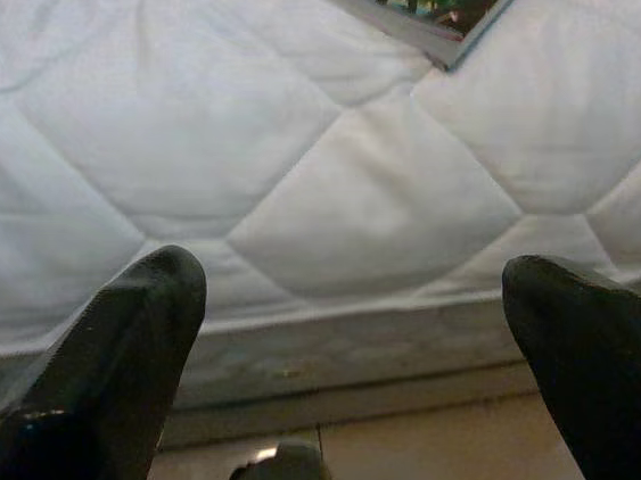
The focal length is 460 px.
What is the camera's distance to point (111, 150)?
0.697 ft

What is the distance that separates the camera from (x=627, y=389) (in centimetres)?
6.6

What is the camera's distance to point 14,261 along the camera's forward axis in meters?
0.215

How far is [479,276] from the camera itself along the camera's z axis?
0.862 ft

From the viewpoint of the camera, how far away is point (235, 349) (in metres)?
0.294

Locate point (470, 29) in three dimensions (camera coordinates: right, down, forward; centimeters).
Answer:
(7.3, -10.2, 22.0)

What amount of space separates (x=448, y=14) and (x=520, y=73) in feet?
0.154

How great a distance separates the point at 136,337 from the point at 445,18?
21.6 centimetres

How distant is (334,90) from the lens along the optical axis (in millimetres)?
224

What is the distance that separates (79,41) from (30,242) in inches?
4.01

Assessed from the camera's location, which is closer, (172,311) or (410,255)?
(172,311)

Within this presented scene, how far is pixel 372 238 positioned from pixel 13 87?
18.7 centimetres

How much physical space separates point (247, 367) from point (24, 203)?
0.612 ft

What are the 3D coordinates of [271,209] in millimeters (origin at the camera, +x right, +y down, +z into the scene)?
(-24, -15, 224)

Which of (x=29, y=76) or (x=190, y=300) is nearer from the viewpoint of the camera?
(x=190, y=300)

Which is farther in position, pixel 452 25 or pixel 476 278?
pixel 476 278

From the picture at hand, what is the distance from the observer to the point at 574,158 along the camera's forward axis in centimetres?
23.5

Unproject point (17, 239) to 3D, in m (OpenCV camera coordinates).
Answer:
(-0.140, 0.000, 0.212)

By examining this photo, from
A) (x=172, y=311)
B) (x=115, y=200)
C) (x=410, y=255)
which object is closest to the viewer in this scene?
(x=172, y=311)

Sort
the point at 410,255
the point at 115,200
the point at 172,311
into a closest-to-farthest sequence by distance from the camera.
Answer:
the point at 172,311, the point at 115,200, the point at 410,255

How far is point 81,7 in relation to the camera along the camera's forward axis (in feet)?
0.767

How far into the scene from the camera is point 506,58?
22.8 cm

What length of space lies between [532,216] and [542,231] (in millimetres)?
13
